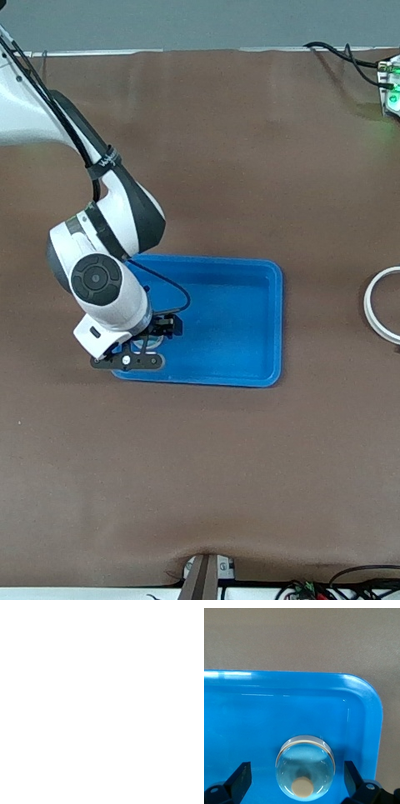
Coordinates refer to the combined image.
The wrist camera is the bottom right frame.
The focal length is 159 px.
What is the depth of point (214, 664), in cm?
16.8
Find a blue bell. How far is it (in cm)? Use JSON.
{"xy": [305, 767], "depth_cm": 14.3}
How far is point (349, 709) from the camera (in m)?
0.16
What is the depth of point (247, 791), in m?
0.19
